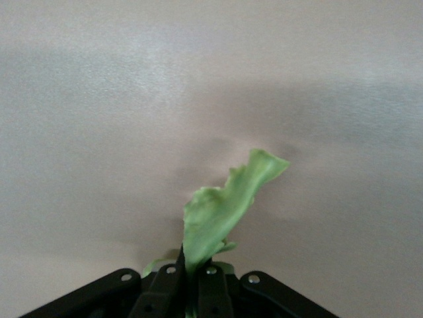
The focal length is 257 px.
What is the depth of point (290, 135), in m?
0.15
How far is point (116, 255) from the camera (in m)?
0.18
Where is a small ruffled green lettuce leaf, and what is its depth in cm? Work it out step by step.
Pixel: (225, 208)
Opposite edges: (185, 263), (261, 149)
Size in the image = √((261 - 185)² + (263 - 149)²) = 137 px
True size ≈ 6.9 cm
Distance = focal length × true size / size in the image = 257 × 6.9 / 137 = 12.9 cm
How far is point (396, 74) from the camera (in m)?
0.14
